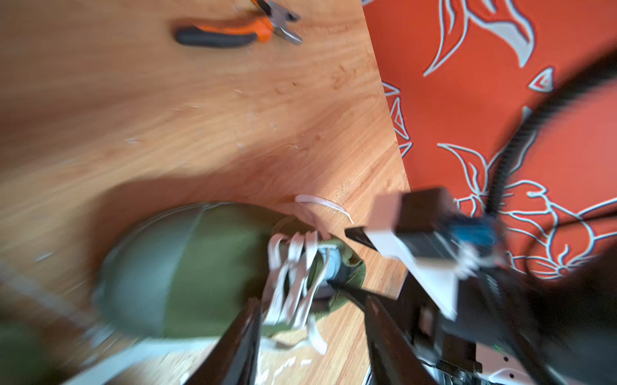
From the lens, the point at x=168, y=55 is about 19 cm away.
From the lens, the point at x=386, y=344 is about 7 cm away.
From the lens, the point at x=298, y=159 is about 29 cm away.
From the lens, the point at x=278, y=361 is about 25 cm away.
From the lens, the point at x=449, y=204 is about 12 cm away.
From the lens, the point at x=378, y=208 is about 14 cm away.
